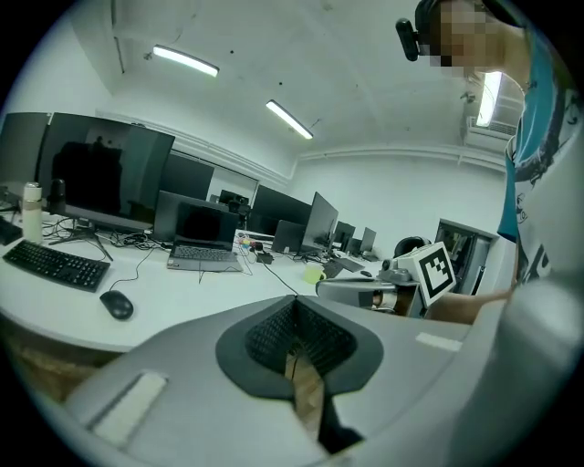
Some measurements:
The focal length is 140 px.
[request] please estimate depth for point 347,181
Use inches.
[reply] 110.0
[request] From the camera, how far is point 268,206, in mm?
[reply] 1057
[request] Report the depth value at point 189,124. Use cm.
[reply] 192.9
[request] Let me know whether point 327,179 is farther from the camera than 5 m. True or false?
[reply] false
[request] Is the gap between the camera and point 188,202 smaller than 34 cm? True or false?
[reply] false
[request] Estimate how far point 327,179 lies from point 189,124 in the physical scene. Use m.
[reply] 3.247
